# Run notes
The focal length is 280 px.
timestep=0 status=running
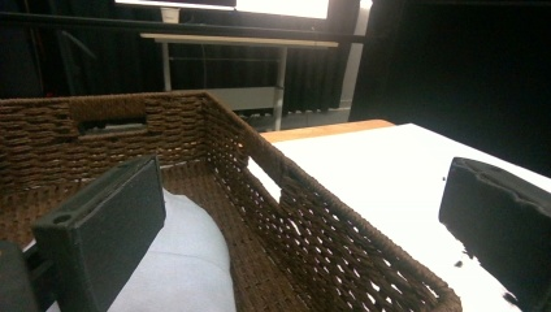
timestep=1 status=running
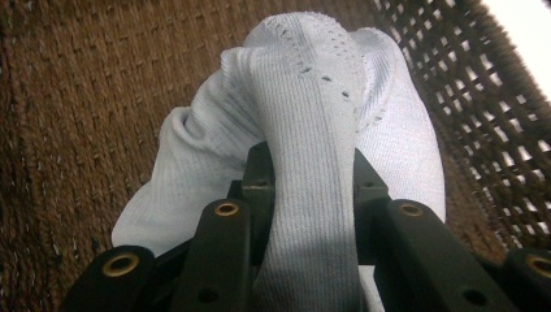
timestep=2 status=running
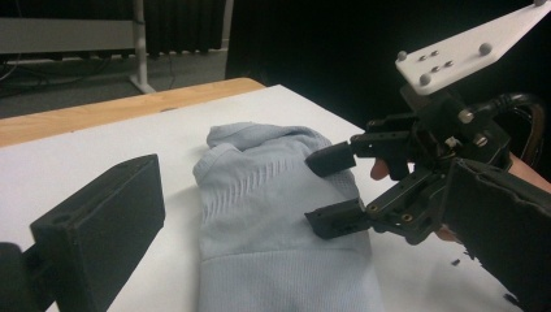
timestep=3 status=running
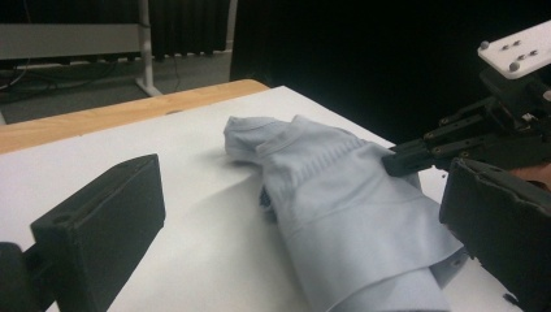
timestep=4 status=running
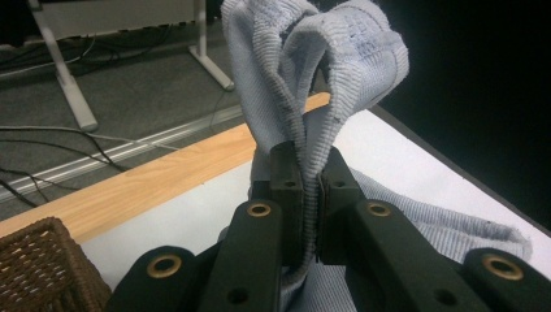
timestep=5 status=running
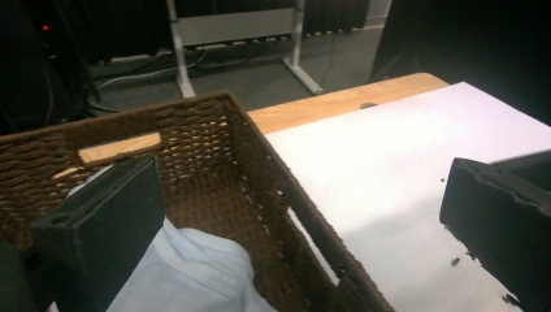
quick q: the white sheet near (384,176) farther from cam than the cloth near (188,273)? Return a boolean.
true
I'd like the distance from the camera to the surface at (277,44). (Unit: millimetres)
2268
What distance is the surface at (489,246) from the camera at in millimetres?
70
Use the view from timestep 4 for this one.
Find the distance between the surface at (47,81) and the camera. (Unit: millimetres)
1449
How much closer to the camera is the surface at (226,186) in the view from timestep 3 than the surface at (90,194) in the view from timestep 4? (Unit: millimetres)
69
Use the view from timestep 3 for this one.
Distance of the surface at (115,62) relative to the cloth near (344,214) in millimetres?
2265
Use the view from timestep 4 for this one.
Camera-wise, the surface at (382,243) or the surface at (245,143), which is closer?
surface at (382,243)
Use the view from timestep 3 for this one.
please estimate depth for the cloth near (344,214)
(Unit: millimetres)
222
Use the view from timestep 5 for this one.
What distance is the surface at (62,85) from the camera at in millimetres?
1248
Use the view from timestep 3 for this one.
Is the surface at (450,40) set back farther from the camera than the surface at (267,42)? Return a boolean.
false
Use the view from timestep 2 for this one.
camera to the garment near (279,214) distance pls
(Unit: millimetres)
214
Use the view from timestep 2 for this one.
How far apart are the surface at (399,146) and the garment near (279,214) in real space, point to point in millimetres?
105
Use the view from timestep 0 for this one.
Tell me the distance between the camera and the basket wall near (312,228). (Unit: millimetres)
219
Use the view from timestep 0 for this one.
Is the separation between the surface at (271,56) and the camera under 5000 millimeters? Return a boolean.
true
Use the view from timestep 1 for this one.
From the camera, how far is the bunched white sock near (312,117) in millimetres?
83
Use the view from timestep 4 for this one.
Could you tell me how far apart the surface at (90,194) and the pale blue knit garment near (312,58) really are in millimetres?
426
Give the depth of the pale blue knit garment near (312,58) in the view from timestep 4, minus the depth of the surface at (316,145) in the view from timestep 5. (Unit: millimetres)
-350
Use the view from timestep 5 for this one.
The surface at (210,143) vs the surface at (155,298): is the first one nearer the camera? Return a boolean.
false
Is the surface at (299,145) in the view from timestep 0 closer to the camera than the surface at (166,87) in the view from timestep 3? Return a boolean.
true
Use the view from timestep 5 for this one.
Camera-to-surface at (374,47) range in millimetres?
2369
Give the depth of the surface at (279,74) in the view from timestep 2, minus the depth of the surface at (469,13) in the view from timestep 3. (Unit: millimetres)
610
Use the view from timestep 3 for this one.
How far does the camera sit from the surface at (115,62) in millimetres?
2004
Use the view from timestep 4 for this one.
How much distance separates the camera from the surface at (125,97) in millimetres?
1463
